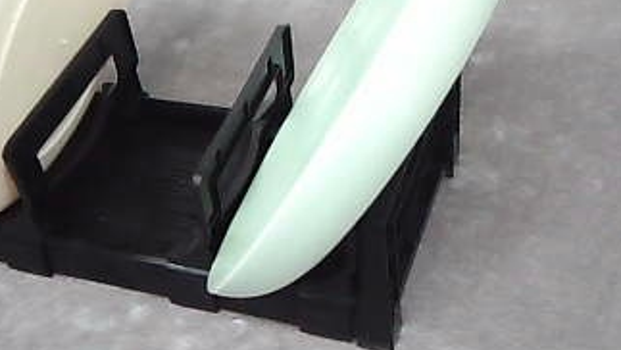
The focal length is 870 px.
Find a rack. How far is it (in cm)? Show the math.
Location: (131, 210)
Endpoints: (54, 273), (111, 12)
Apparent size = sqrt((111 - 54)^2 + (273 - 12)^2) = 267 px
Real size: about 12.7 cm
Depth = focal length * real size / apparent size = 870 * 12.7 / 267 = 41.4 cm
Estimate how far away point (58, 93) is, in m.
0.382
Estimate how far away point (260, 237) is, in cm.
26.9
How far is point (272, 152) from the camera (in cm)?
41.1
